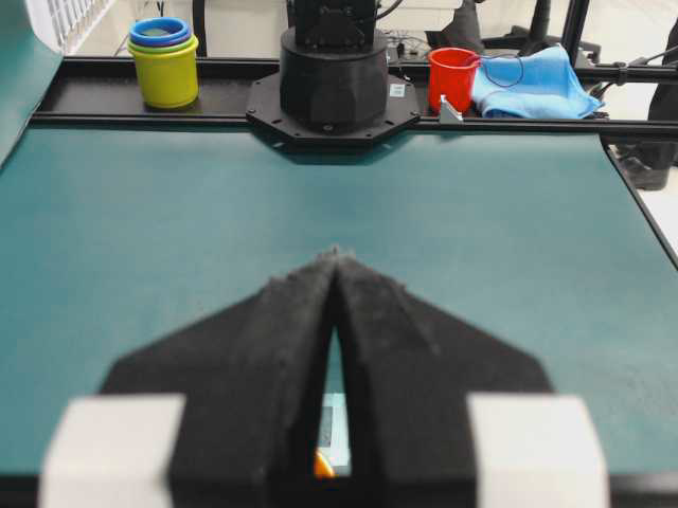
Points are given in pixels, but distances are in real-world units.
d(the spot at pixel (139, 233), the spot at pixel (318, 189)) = 7.3 inches
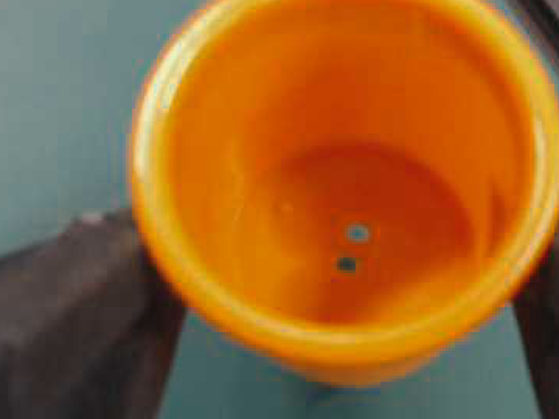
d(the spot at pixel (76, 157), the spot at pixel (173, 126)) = 3.4 inches
